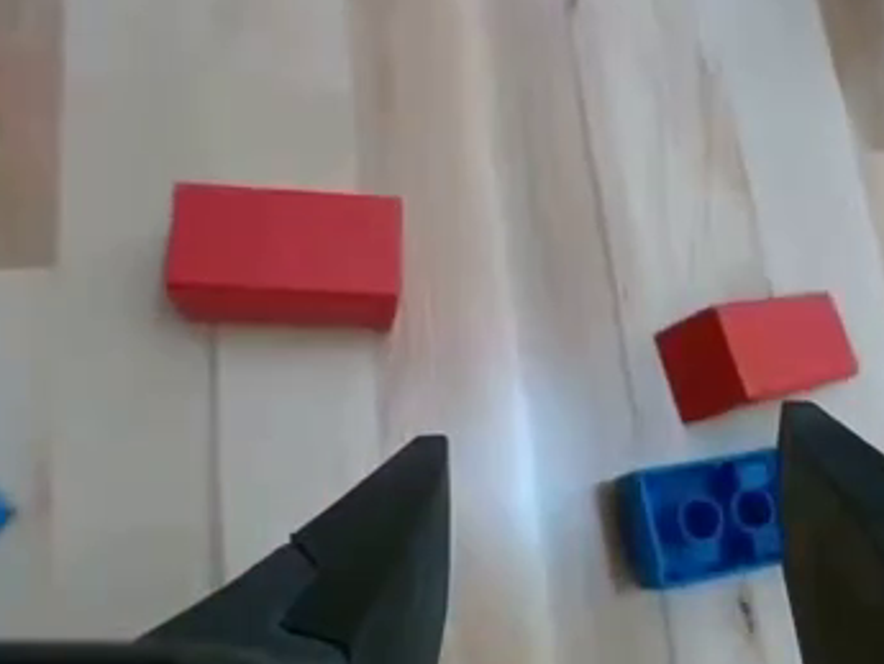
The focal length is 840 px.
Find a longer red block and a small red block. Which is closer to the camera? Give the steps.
Longer red block: pixel (285, 255), depth ≈ 21.6 cm
Small red block: pixel (754, 355), depth ≈ 24.2 cm
Comparison: 21.6 < 24.2
Closer to the camera: longer red block
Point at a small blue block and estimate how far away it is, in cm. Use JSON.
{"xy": [700, 516], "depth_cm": 22.8}
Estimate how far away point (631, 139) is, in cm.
28.0
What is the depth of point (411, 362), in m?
0.245
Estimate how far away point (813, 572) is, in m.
0.088
